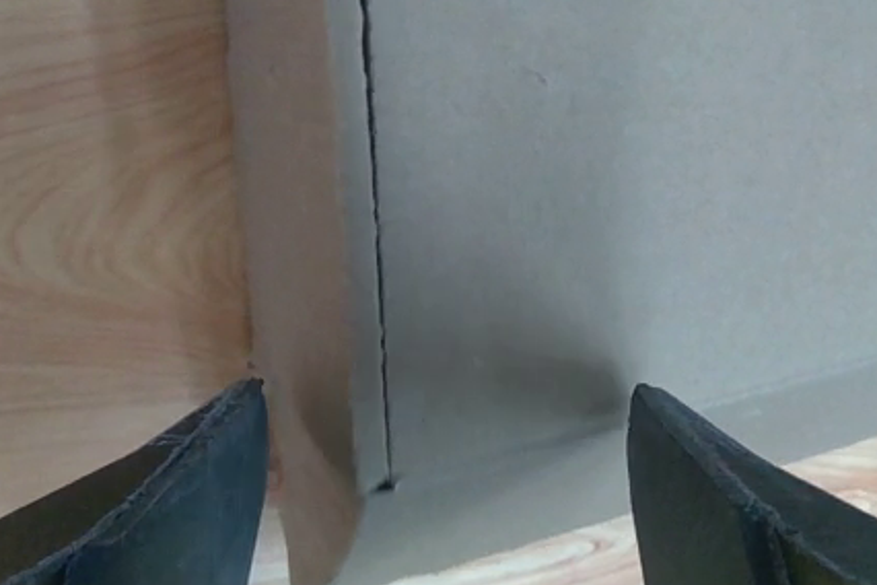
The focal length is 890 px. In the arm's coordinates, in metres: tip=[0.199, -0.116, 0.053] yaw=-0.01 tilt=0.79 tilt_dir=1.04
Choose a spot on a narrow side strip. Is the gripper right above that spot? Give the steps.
Narrow side strip: at (297, 167)
Spot straight below the gripper: (446, 403)
Gap right in the picture ≈ -0.023 m
Gap up in the picture ≈ 0.040 m
Picture right, in the arm's axes = (cos(yaw), sin(yaw)) = (cos(-0.01), sin(-0.01)) = (1.000, -0.010)
Picture up, in the arm's axes = (-sin(yaw), cos(yaw)) = (0.010, 1.000)
Move = gap right × picture right + gap up × picture up = -0.023 × (1.000, -0.010) + 0.040 × (0.010, 1.000) = (-0.023, 0.040) m
New position = tip + move = (0.199, -0.116) + (-0.023, 0.040) = (0.176, -0.076) m
Distance to move = √((-0.023)² + 0.040²) = 0.046 m
Lined up (within 0.02 m)? 0.046 ≥ 0.02, so no
